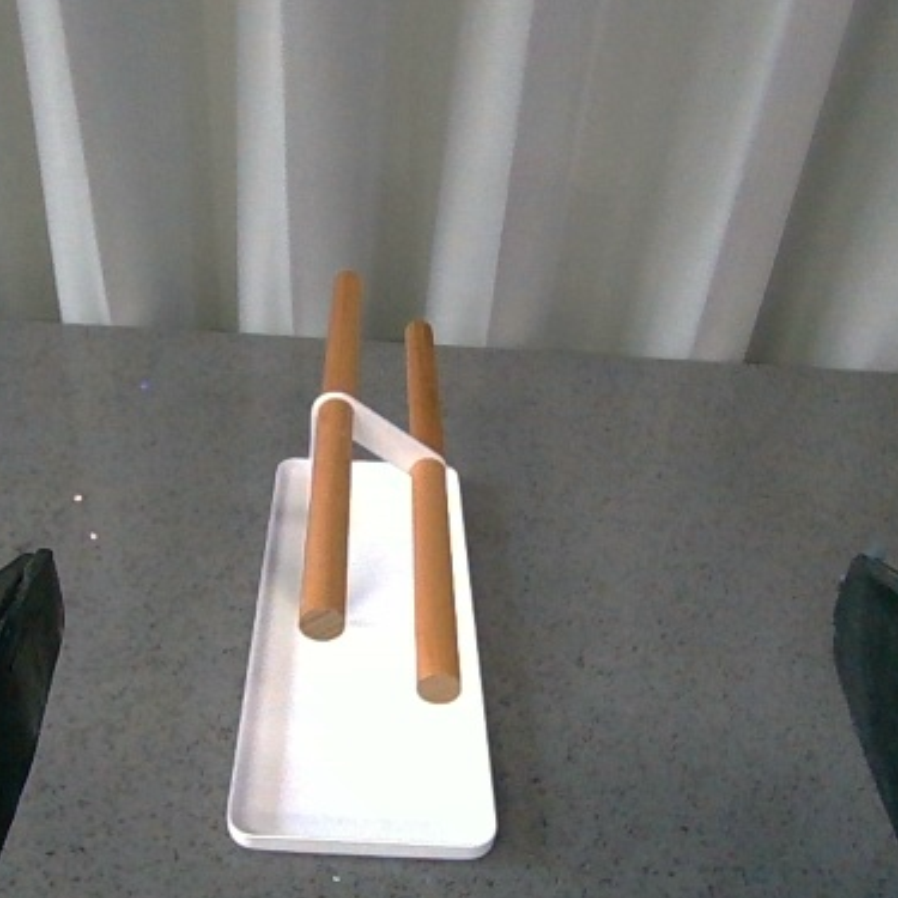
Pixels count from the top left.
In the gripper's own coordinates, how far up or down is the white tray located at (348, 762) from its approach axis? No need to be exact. 10 in down.
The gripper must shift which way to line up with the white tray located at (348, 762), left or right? Left.
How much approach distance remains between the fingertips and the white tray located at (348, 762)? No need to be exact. 7 in.
